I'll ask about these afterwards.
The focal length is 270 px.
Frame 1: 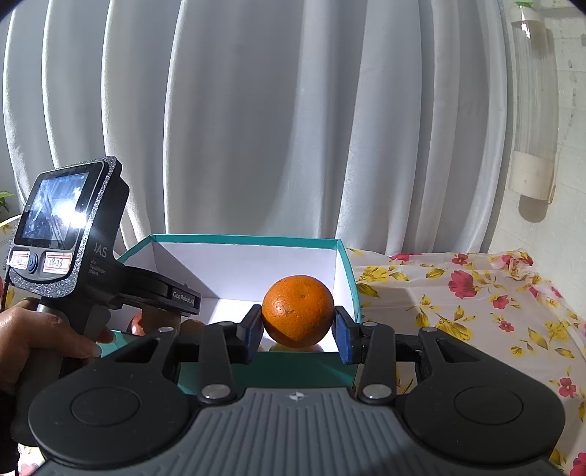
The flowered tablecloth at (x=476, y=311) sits 37.5 centimeters from the camera.
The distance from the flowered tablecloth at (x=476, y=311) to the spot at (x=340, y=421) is 44.5 centimeters.
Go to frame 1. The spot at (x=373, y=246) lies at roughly 57.0 centimeters from the camera.
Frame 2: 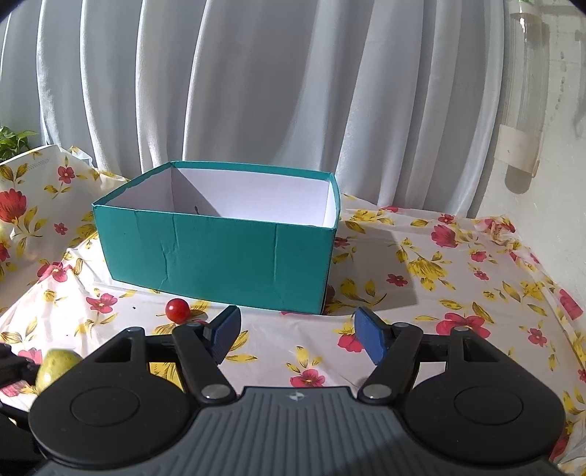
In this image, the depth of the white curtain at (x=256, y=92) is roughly 49.5 centimeters.
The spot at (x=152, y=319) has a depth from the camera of 26.6 centimeters.
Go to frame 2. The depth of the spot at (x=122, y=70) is 43.7 centimeters.
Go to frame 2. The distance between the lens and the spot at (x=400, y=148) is 55.3 centimeters.
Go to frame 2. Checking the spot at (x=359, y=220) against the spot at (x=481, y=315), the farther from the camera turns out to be the spot at (x=359, y=220).
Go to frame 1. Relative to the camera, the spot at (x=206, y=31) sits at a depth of 33.9 centimeters.
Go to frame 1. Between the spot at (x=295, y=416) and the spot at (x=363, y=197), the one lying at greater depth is the spot at (x=363, y=197).
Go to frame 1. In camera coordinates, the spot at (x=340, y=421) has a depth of 4.7 centimeters.
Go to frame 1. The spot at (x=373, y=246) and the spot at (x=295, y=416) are 54.8 centimeters apart.
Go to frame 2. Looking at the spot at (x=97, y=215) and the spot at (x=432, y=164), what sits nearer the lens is the spot at (x=97, y=215).
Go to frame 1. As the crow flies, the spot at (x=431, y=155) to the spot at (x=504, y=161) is 20.4 centimeters.
